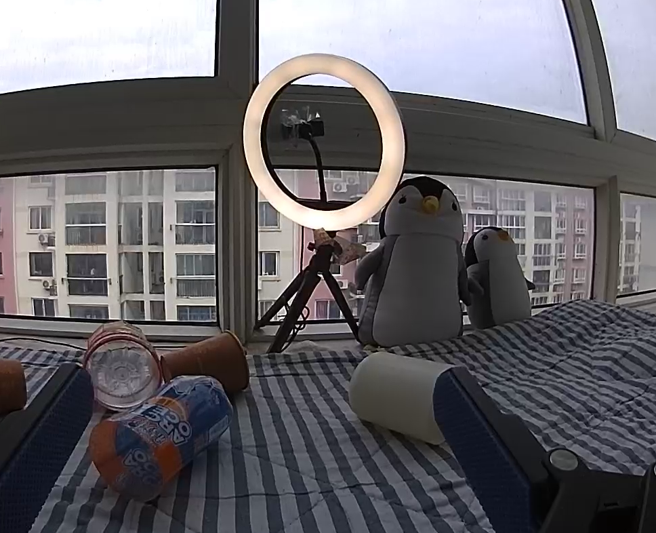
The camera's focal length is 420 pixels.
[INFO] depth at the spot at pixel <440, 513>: 250mm.
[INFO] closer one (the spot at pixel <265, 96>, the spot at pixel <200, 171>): The spot at pixel <265, 96>.
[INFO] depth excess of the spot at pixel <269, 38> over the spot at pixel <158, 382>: 313mm.
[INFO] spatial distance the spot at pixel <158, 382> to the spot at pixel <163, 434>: 158mm.
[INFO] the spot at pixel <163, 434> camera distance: 257mm.
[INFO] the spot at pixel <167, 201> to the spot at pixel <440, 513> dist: 660mm.
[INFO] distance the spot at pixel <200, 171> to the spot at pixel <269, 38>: 294mm.
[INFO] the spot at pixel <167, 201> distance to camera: 710mm.
